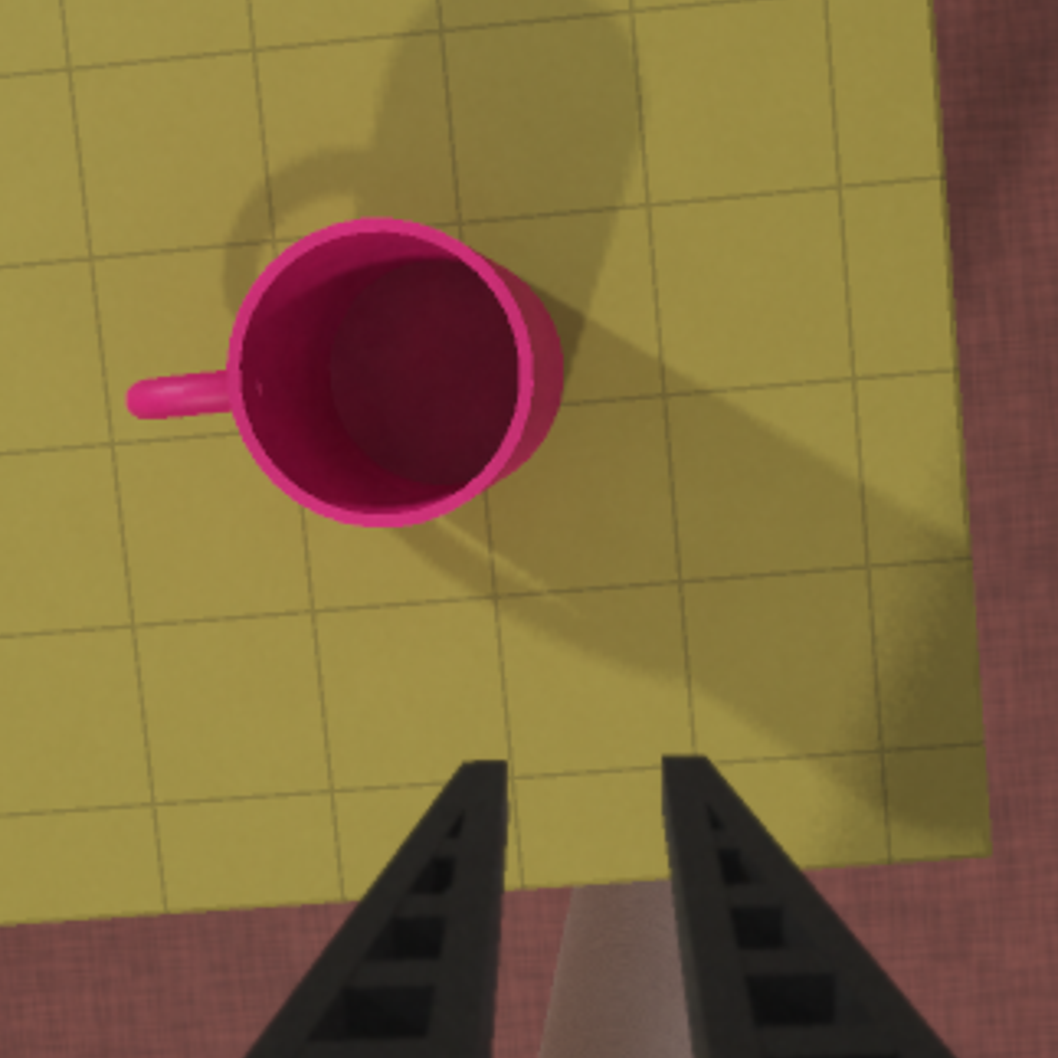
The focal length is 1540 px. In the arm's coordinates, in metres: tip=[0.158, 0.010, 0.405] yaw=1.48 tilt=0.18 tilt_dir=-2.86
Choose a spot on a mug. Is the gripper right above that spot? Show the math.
Mug: pixel (381, 375)
Spot straight below the gripper: (649, 493)
Error right in the picture ≈ -0.076 m
Error up in the picture ≈ 0.035 m
Picture right, in the arm's axes = (cos(yaw), sin(yaw)) = (cos(1.48), sin(1.48)) = (0.091, 0.996)
Picture up, in the arm's axes = (-sin(yaw), cos(yaw)) = (-0.996, 0.091)
Move = error right * picture right + error up * picture up = -0.076 * (0.091, 0.996) + 0.035 * (-0.996, 0.091) = (-0.042, -0.073) m
Goal = tip + move = (0.158, 0.010) + (-0.042, -0.073) = (0.116, -0.063) m
Distance to move = sqrt((-0.042)^2 + (-0.073)^2) = 0.084 m
Lined up (within 0.02 m)? 0.084 >= 0.02, so no
